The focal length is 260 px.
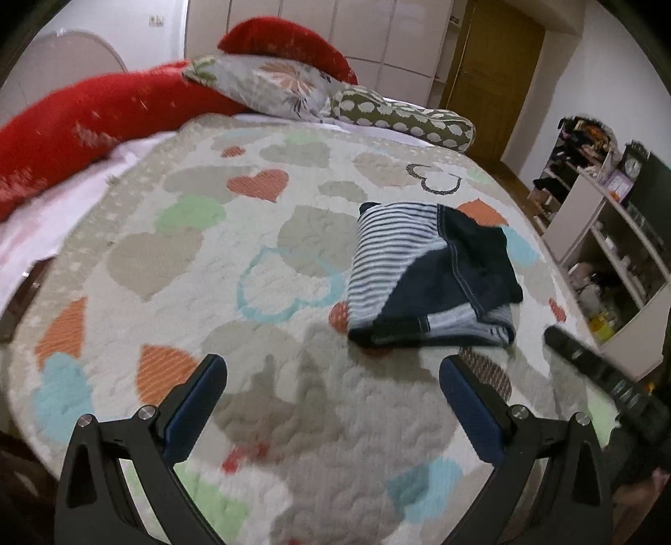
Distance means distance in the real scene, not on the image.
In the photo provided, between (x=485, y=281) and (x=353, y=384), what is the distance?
0.14 m

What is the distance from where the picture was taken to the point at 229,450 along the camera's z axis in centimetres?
13.4

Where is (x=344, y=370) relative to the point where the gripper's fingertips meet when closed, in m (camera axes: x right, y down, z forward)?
(0.009, 0.032, 0.057)

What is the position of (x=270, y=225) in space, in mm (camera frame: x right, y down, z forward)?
(-72, -64, 284)

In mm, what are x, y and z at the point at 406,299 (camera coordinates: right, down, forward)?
(58, 14, 198)

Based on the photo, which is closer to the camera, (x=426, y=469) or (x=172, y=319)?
(x=426, y=469)

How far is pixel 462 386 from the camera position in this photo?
0.09 metres

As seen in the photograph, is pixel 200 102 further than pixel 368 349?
Yes

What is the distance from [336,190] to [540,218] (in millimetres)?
2241

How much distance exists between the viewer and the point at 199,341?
0.18 meters

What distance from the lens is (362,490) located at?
0.13m

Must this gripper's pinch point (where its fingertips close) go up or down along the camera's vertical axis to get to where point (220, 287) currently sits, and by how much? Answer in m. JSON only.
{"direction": "up", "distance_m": 0.029}

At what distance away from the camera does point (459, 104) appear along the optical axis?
195.6cm

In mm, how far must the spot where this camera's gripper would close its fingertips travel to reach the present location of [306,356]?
66

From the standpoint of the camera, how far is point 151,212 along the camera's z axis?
0.905ft

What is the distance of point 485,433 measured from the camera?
2.51 inches

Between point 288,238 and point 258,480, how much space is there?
228mm

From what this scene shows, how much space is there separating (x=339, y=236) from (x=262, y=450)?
0.23 meters

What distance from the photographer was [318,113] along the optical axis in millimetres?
607

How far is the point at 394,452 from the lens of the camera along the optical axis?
14.9 cm

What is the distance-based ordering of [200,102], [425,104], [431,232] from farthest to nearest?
1. [425,104]
2. [200,102]
3. [431,232]

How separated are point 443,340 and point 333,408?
0.12 meters

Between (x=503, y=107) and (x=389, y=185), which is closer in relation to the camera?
(x=389, y=185)

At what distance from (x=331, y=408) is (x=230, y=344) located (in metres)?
0.09

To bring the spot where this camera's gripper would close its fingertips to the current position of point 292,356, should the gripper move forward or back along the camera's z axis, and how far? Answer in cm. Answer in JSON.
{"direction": "forward", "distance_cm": 5.8}

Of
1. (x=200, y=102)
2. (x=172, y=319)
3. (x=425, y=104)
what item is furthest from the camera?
(x=425, y=104)

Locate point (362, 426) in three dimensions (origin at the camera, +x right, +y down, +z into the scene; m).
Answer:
(0.021, 0.102, 0.160)
